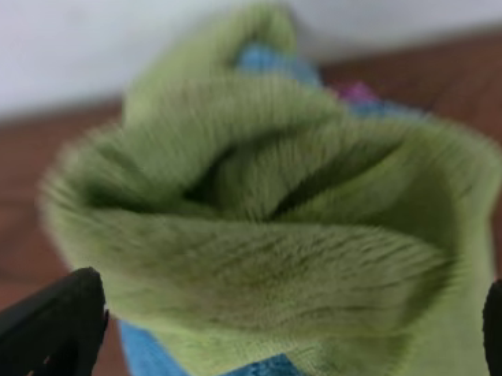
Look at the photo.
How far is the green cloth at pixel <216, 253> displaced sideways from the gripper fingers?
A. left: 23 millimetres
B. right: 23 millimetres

A

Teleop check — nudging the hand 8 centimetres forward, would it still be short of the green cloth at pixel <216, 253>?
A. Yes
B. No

B

